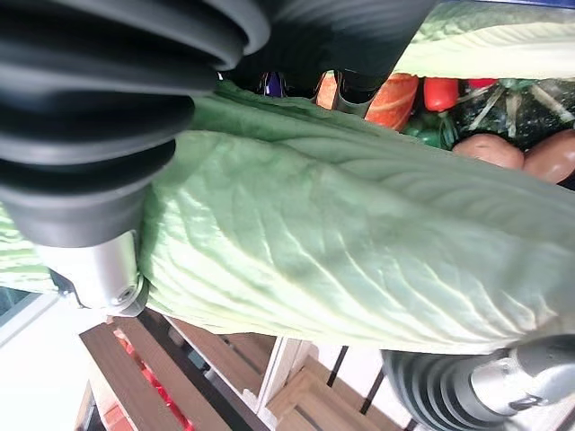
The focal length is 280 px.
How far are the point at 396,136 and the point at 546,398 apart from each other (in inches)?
5.19

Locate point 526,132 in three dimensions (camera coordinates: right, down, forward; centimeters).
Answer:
(35.4, -13.5, 39.5)

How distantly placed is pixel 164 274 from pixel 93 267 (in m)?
0.023

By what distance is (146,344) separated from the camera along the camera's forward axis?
667mm

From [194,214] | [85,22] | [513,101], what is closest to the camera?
[85,22]

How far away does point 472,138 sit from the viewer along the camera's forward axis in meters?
0.427

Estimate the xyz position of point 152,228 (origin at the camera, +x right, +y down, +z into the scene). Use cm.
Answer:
(-3.9, 0.0, 9.1)

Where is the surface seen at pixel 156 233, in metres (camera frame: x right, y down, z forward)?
(-0.038, 0.002, 0.092)

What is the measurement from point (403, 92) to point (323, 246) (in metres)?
0.375

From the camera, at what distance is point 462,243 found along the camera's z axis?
9.1 centimetres

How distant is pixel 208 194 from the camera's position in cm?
8.7

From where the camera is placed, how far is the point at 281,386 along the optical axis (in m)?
0.556

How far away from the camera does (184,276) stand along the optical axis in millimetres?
98

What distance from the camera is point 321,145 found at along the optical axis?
9.3 centimetres

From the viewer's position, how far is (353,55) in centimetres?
8.5

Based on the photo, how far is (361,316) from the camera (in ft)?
0.311

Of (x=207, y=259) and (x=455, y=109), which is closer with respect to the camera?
(x=207, y=259)

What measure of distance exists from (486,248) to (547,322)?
3.6cm

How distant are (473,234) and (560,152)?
44.2cm

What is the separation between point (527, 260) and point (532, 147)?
0.441 meters

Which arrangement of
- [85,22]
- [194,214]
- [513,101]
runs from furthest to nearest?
[513,101] > [194,214] > [85,22]

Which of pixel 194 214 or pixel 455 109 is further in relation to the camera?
pixel 455 109

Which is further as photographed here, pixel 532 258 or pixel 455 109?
pixel 455 109
